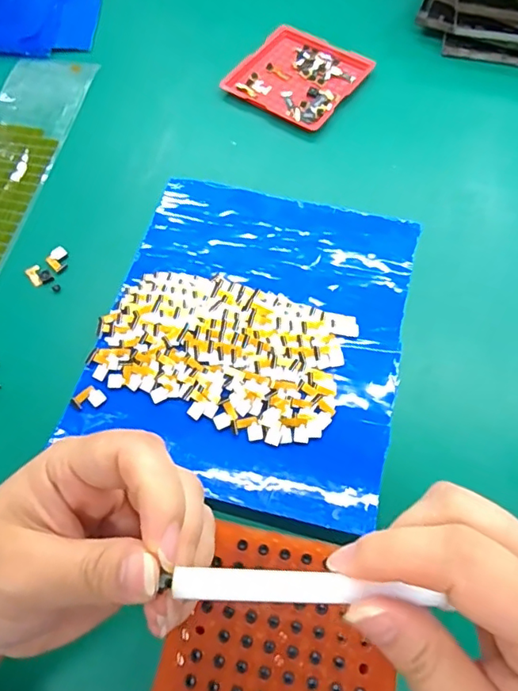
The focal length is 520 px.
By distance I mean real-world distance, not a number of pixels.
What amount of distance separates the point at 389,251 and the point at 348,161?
9.3cm

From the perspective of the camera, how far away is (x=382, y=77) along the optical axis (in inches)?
17.84

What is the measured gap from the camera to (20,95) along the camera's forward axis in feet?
1.493

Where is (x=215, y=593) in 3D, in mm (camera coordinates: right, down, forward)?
(-13, 72, 149)

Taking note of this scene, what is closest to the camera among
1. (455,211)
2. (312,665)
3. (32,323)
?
(312,665)

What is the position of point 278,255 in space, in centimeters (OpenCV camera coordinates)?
(1.4, -6.5, 37.4)

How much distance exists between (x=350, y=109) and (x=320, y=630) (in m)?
0.393

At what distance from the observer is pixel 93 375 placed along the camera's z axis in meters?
0.329

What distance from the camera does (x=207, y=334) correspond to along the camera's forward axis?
0.341m

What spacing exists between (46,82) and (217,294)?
27.6 centimetres

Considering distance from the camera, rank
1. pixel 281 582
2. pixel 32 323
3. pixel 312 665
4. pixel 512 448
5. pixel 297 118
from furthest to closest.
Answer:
pixel 297 118
pixel 32 323
pixel 512 448
pixel 312 665
pixel 281 582

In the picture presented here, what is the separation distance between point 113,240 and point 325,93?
0.224 metres

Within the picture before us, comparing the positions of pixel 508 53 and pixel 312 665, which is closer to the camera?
pixel 312 665

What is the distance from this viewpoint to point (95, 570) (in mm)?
153

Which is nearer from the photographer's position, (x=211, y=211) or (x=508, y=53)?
(x=211, y=211)

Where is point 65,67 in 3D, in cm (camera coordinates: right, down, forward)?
(-17.7, -25.4, 47.1)

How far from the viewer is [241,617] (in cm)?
20.4

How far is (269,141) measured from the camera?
426mm

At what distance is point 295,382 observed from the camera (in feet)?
1.064

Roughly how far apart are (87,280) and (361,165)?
0.230 m

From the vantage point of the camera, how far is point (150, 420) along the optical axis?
12.50 inches

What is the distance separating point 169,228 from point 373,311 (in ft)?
0.531

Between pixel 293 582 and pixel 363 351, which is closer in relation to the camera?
pixel 293 582
